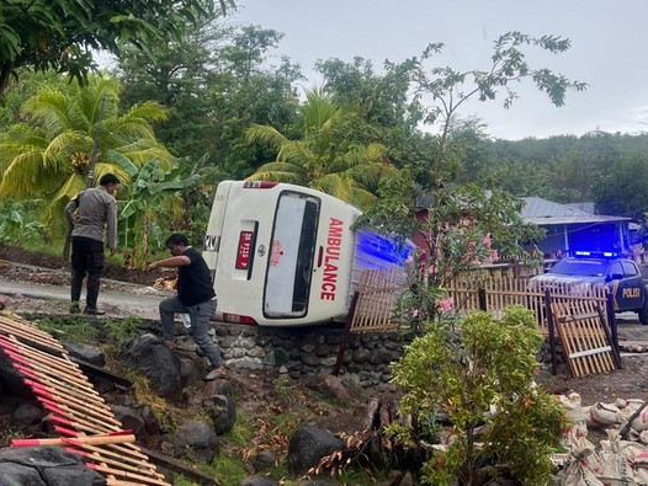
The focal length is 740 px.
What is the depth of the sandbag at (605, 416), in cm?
813.3
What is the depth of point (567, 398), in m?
8.04
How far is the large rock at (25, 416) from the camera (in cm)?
607.0
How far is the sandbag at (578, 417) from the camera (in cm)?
792.6
